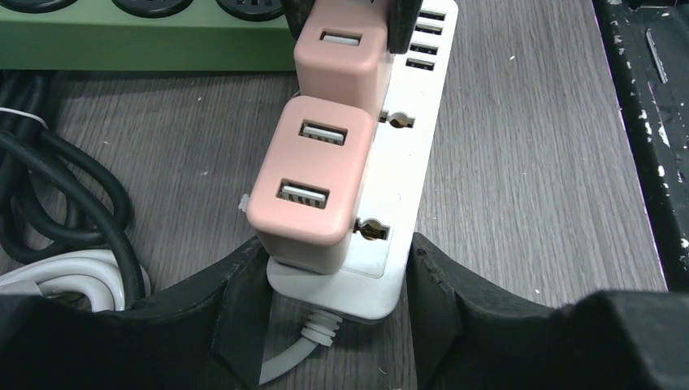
Q1. Which side of the frame, right or left, would you cut away to lose the white power strip near [357, 292] while keeping the green power strip near [87, 36]?
A1. right

Q2. A gripper sweeps horizontally across the image from the right edge to the left edge. Which does it pass first, the green power strip near [87, 36] or the white power strip near [357, 292]?
A2. the white power strip

